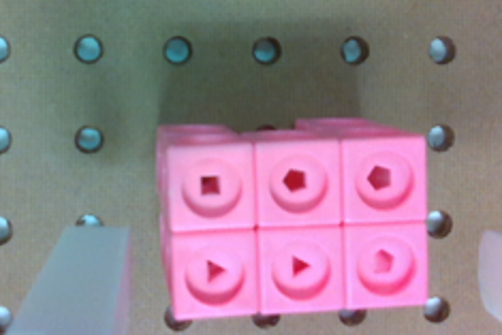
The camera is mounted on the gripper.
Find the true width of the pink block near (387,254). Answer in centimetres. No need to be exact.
Close to 2 centimetres.

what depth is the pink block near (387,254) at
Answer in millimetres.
About 155 millimetres from the camera.

